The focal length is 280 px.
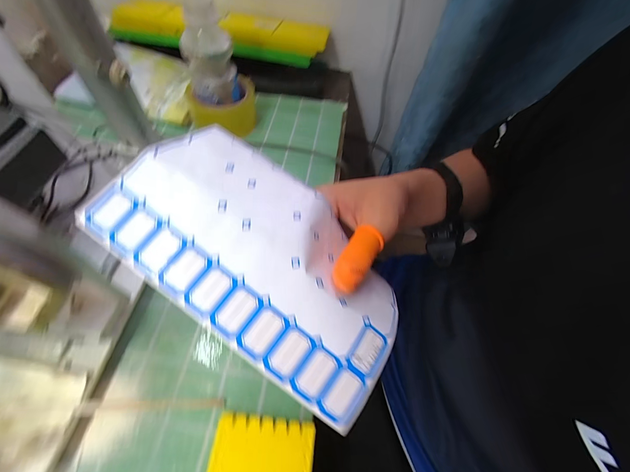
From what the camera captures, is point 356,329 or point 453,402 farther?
point 453,402

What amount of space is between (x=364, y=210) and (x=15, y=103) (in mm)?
381

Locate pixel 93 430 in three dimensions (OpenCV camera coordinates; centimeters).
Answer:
(-18.7, 16.5, 23.6)

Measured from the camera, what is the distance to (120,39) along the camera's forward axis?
0.468 metres

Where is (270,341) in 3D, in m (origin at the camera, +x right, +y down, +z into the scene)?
(-0.026, 0.060, 0.161)

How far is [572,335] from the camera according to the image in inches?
10.36

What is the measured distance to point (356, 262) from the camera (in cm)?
18.1

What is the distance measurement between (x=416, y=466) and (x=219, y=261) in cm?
31.0

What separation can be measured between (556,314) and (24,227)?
0.420 m

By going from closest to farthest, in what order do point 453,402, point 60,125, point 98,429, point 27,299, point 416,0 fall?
point 27,299, point 98,429, point 453,402, point 60,125, point 416,0

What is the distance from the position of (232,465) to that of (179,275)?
6.59 inches

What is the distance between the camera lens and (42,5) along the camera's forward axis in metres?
0.204

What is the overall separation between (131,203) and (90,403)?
0.177 metres

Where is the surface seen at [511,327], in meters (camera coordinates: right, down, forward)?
(0.200, 0.093, 0.286)

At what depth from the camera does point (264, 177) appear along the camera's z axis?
0.654 ft

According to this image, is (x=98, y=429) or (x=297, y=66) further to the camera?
(x=297, y=66)

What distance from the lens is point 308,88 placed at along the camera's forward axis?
0.484 metres

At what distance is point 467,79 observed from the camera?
1.379 ft

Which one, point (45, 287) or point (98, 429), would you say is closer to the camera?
point (45, 287)

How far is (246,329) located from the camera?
0.161 metres

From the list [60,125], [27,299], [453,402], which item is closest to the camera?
[27,299]

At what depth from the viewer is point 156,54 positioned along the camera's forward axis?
0.476 meters

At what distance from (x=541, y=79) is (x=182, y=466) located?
69.1 cm
